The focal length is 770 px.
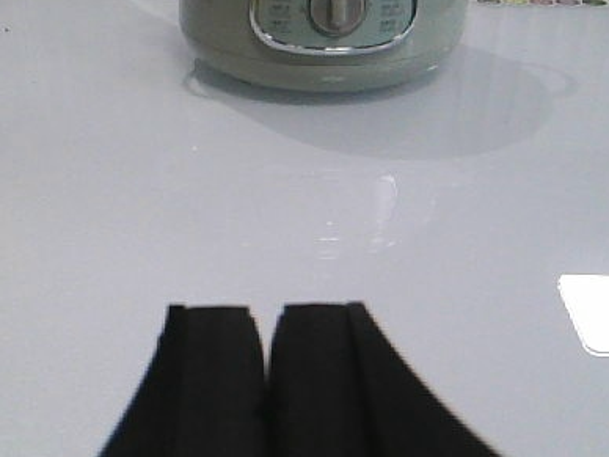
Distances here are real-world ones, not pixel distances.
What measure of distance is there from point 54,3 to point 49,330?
0.526 metres

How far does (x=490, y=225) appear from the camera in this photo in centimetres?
46.2

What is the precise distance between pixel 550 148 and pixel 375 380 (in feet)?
1.603

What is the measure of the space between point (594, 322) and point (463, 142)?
195 millimetres

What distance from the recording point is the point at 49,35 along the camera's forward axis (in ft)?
2.347

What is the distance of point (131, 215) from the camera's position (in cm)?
46.0

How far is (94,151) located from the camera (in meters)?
0.526

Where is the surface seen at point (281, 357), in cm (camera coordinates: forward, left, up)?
(10.6, 0.3, -1.7)

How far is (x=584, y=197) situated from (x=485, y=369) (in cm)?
18.2

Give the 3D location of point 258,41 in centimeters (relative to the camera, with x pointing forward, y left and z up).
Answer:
(56.4, 3.4, 13.9)

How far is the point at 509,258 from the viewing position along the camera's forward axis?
0.436 m

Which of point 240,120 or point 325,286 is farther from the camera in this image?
point 240,120

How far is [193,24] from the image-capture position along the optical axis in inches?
23.75

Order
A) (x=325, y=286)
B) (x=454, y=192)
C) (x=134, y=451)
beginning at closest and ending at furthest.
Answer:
(x=134, y=451) → (x=325, y=286) → (x=454, y=192)

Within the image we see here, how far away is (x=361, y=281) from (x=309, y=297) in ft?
0.102

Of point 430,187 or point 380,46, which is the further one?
point 380,46

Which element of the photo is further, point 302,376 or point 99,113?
point 99,113

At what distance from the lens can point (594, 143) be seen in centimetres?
56.2

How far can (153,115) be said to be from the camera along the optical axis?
1.898 feet

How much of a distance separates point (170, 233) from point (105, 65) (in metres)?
0.277

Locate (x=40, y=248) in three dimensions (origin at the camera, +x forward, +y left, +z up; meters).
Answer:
(0.429, 0.148, -0.012)

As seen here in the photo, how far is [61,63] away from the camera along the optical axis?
0.657 meters

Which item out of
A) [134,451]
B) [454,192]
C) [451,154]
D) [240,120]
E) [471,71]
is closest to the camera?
[134,451]
